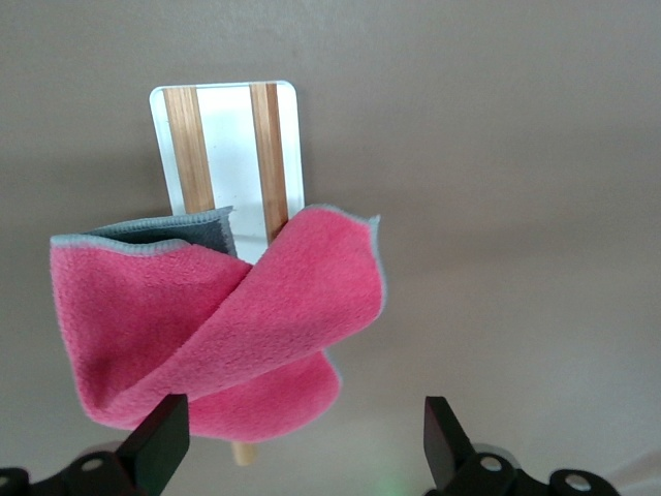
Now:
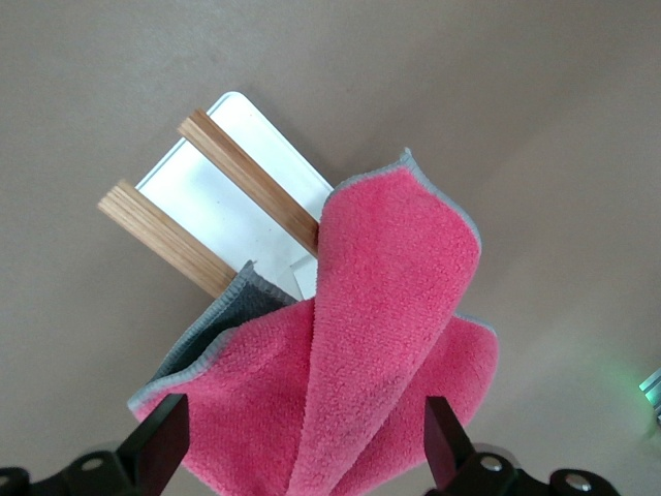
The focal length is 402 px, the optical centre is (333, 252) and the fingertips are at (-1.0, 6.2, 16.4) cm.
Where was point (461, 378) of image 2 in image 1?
[300, 398]
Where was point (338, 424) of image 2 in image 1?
[210, 360]
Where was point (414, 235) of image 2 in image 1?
[346, 274]
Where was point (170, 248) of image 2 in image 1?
[188, 155]
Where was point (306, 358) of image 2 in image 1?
[218, 301]
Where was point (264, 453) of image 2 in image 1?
[129, 350]
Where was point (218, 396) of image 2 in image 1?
[133, 282]
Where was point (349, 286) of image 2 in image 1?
[284, 274]
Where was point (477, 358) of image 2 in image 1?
[319, 393]
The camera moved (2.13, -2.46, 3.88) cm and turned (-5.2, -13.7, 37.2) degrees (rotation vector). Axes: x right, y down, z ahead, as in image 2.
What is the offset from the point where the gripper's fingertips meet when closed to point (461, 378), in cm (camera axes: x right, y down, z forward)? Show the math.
In image 1: (300, 398)
Lens distortion: small
Without the rotation = (300, 398) rotated by (5.2, 13.7, -37.2) degrees = (475, 324)
Shift in y = 324 − 378 = -54 px
Pixels from centre = 324 − 252 = 72 px
Depth = (focal length × move down − pixels from centre × move ahead) ÷ shift = (402 × (-2.46) − 72 × 3.88) ÷ (-54) = (-988.92 − 279.36) ÷ (-54) = -1268.28 ÷ (-54) = 23.5 cm
Right of the camera = (x − centre x) × depth ÷ focal length = (461 − 333) × 23.5 ÷ 402 = 7.5 cm
Down from the camera = (y − centre y) × depth ÷ focal length = (378 − 252) × 23.5 ÷ 402 = 7.4 cm
Offset = (right, down, depth) − fingertips = (7.5, 7.4, 23.5) − (-1.0, 6.2, 16.4) = (8.5, 1.2, 7.1) cm
Is that point where the fingertips would close? no
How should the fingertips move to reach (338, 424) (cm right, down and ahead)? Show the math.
In image 1: (210, 360)
Lens distortion: small
Without the rotation = (210, 360) rotated by (5.2, 13.7, -37.2) degrees = (379, 342)
Shift in y = 342 − 424 = -82 px
Pixels from centre = 342 − 252 = 90 px
Depth = (focal length × move down − pixels from centre × move ahead) ÷ shift = (402 × (-2.46) − 90 × 3.88) ÷ (-82) = (-988.92 − 349.2) ÷ (-82) = -1338.12 ÷ (-82) = 16.3 cm
Right of the camera = (x − centre x) × depth ÷ focal length = (338 − 333) × 16.3 ÷ 402 = 0.2 cm
Down from the camera = (y − centre y) × depth ÷ focal length = (424 − 252) × 16.3 ÷ 402 = 7.0 cm
Offset = (right, down, depth) − fingertips = (0.2, 7.0, 16.3) − (-1.0, 6.2, 16.4) = (1.2, 0.8, -0.1) cm
Is that point where the fingertips would close? yes
